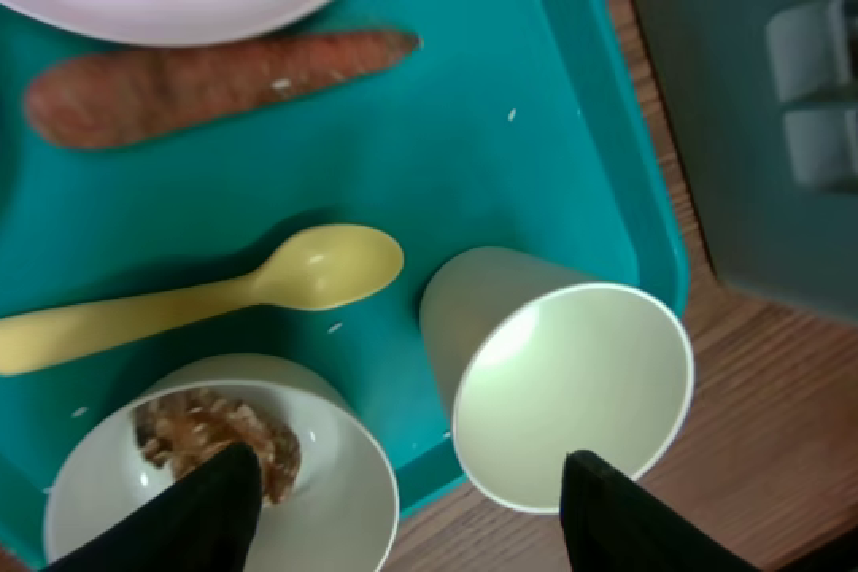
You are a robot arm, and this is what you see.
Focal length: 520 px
Would pushing the white cup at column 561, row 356 toward the gripper mean moving it rightward in the camera's view?
(A) yes
(B) no
(B) no
If I slice the image with a vertical cut through the gripper, which piece, left or right, would contain the white cup?
(A) left
(B) right
(B) right
